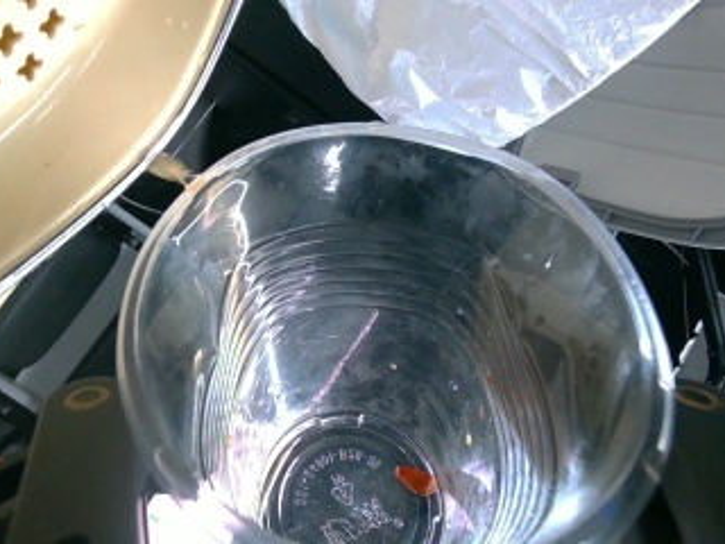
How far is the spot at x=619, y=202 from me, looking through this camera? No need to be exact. About 322 mm
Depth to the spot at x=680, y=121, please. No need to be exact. About 329 mm
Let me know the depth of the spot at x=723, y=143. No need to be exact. About 313 mm
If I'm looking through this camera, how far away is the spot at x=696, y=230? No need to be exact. About 300 mm
